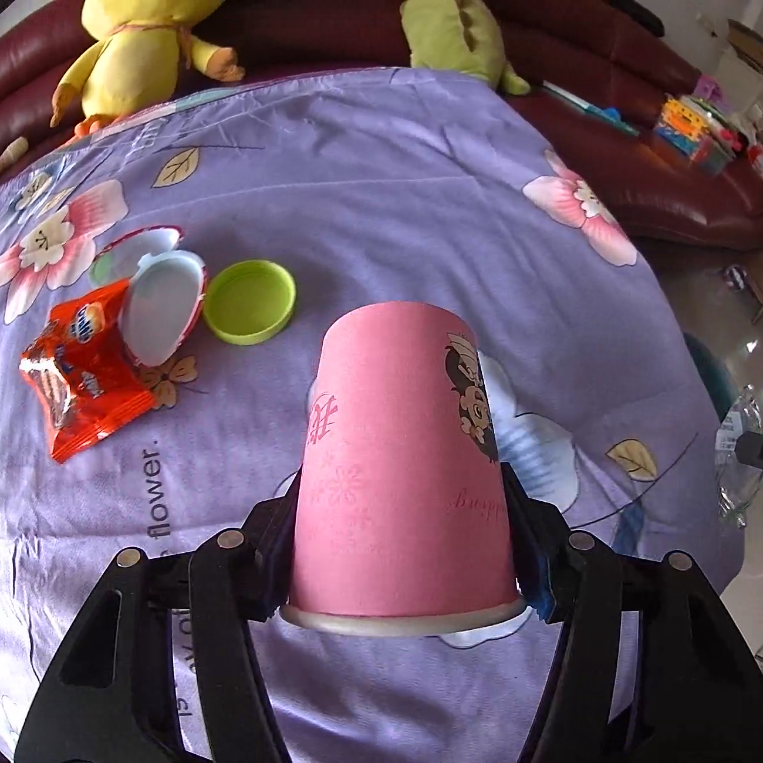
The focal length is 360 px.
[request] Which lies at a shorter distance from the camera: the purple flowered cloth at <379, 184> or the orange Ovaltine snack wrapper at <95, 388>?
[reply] Pretty sure it's the orange Ovaltine snack wrapper.
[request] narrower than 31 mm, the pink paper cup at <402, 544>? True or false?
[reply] False
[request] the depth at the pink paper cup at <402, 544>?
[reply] It's roughly 69 mm from the lens.
